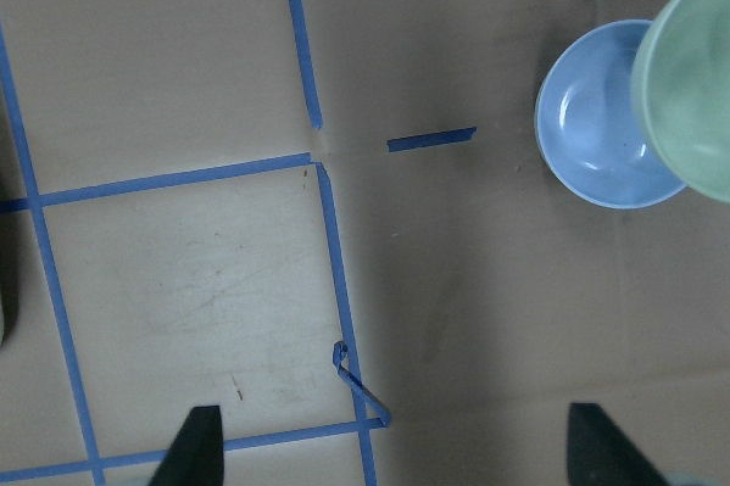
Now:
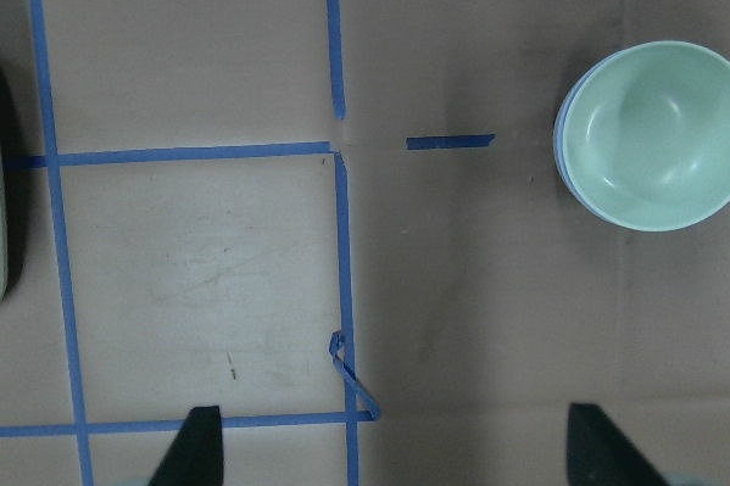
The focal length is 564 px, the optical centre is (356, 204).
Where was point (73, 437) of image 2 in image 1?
[89, 473]
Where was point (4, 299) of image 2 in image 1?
[2, 345]
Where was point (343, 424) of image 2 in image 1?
[354, 433]
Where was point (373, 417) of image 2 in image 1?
[384, 423]
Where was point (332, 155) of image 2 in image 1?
[313, 166]
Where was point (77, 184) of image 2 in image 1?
[62, 222]
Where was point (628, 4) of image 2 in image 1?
out of view
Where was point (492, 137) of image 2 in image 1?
[474, 129]
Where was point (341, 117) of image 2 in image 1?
[318, 127]
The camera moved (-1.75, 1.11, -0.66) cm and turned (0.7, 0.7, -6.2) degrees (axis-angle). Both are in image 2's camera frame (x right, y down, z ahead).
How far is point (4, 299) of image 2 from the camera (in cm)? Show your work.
Match in image 1: (2, 345)
Lens distortion: small
Without the rotation = (2, 345) rotated by (-0.7, -0.7, 6.2) degrees = (-22, 314)
Shift in x = -22 - 4 = -26 px
Pixels from centre = -22 - 356 = -378 px
Depth = (focal length * move right - pixels from centre * move ahead) / shift = (564 * (-1.75) - (-378) * (-0.66)) / (-26) = (-987 - 249.48) / (-26) = -1236.48 / (-26) = 47.6 cm
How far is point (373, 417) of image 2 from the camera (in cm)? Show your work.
Match in image 1: (384, 423)
Lens distortion: small
Without the rotation = (384, 423) rotated by (-0.7, -0.7, 6.2) degrees = (353, 432)
Shift in x = 353 - 373 = -20 px
Pixels from centre = 353 - 356 = -3 px
Depth = (focal length * move right - pixels from centre * move ahead) / shift = (564 * (-1.75) - (-3) * (-0.66)) / (-20) = (-987 - 1.98) / (-20) = -988.98 / (-20) = 49.4 cm
